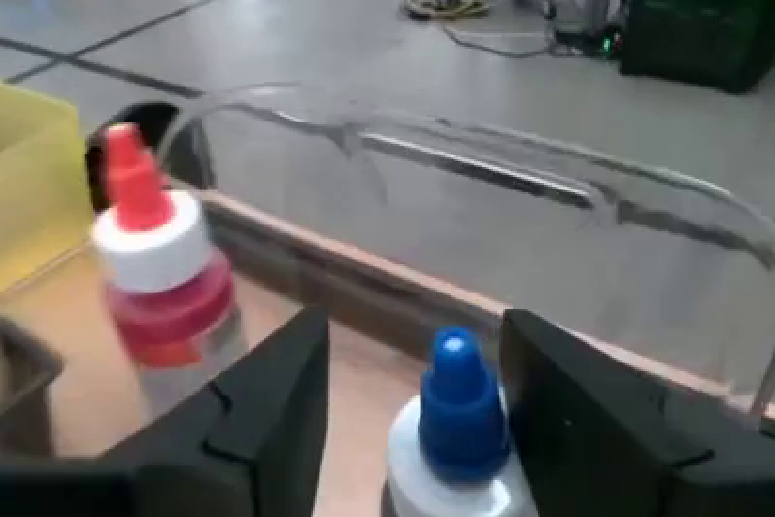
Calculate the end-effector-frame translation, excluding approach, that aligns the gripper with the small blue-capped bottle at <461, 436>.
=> Right by 0.005m; down by 0.007m.
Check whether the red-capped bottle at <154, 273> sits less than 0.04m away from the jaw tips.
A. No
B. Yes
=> A
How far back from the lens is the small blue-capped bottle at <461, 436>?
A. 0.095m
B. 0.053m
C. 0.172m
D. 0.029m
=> A
